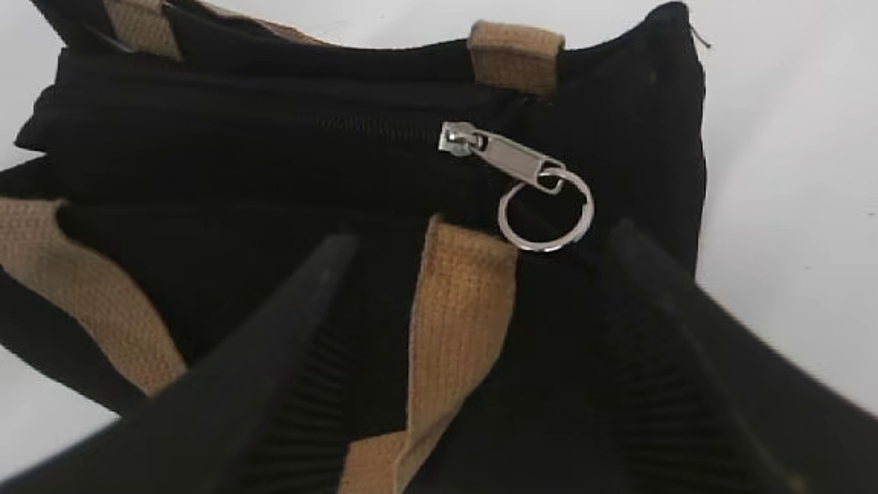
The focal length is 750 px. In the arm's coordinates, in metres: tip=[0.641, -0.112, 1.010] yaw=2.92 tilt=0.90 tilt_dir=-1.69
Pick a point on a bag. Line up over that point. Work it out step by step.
Bag: pixel (282, 249)
Spot straight below the gripper: (520, 385)
Gap right in the image ~ -0.062 m
Gap up in the image ~ 0.035 m
Image right, in the arm's axes = (cos(yaw), sin(yaw)) = (cos(2.92), sin(2.92)) = (-0.976, 0.220)
Image up, in the arm's axes = (-sin(yaw), cos(yaw)) = (-0.220, -0.976)
Move = gap right * image right + gap up * image up = -0.062 * (-0.976, 0.220) + 0.035 * (-0.220, -0.976) = (0.053, -0.048) m
New position = tip + move = (0.641, -0.112) + (0.053, -0.048) = (0.694, -0.160) m
Distance to move = sqrt(0.053**2 + (-0.048)**2) = 0.072 m
Lined up before the move (within 0.02 m)? 0.072 >= 0.02, so no
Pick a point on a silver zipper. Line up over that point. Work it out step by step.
Silver zipper: pixel (462, 139)
Spot straight below the gripper: (520, 385)
Gap right in the image ~ -0.010 m
Gap up in the image ~ 0.052 m
Image right, in the arm's axes = (cos(yaw), sin(yaw)) = (cos(2.92), sin(2.92)) = (-0.976, 0.220)
Image up, in the arm's axes = (-sin(yaw), cos(yaw)) = (-0.220, -0.976)
Move = gap right * image right + gap up * image up = -0.010 * (-0.976, 0.220) + 0.052 * (-0.220, -0.976) = (-0.002, -0.053) m
New position = tip + move = (0.641, -0.112) + (-0.002, -0.053) = (0.639, -0.165) m
Distance to move = sqrt((-0.002)**2 + (-0.053)**2) = 0.053 m
Lined up before the move (within 0.02 m)? 0.053 >= 0.02, so no
